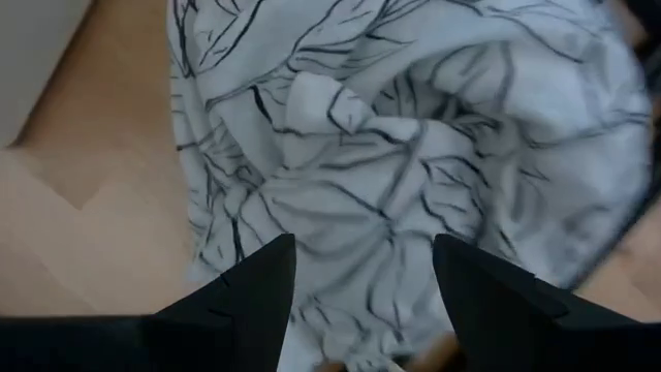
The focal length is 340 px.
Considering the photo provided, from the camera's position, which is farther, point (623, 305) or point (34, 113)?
point (623, 305)

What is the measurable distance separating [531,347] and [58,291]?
25.7 cm

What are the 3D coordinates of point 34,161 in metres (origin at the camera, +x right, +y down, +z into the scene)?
(-0.179, -0.015, 0.198)

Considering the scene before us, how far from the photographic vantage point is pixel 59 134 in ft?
0.65

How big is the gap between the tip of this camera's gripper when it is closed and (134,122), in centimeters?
17.1

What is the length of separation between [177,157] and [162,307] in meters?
0.10

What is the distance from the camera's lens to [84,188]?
0.20 metres

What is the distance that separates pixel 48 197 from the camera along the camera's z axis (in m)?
0.20

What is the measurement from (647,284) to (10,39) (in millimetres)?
436

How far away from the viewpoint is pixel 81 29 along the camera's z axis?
195 millimetres

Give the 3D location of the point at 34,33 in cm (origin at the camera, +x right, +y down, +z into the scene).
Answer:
(-17.1, -8.8, 19.0)

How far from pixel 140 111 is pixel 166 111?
0.050 feet

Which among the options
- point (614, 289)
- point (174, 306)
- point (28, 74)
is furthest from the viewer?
point (614, 289)

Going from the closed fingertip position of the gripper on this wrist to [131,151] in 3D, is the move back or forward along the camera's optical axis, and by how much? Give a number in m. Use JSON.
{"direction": "forward", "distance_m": 0.095}

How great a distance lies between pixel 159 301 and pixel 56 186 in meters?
0.09

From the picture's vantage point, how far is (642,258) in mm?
234

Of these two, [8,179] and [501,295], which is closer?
[501,295]

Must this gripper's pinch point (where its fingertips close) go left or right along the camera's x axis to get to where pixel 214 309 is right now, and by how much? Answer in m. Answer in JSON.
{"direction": "left", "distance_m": 0.032}

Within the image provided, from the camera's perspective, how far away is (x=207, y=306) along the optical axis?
6.0cm

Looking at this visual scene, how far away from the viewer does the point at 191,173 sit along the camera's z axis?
0.20 metres

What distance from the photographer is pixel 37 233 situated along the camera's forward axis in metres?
0.20

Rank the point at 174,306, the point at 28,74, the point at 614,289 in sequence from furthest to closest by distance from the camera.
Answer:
the point at 614,289 → the point at 28,74 → the point at 174,306

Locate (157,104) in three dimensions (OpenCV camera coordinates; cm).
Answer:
(-10.7, -5.0, 20.3)

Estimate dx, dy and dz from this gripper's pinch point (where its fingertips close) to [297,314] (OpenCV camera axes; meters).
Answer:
(-0.032, 0.057, 0.088)

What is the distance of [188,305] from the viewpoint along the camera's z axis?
0.06 m

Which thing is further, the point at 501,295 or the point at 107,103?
the point at 107,103

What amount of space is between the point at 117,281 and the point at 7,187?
3.29 inches
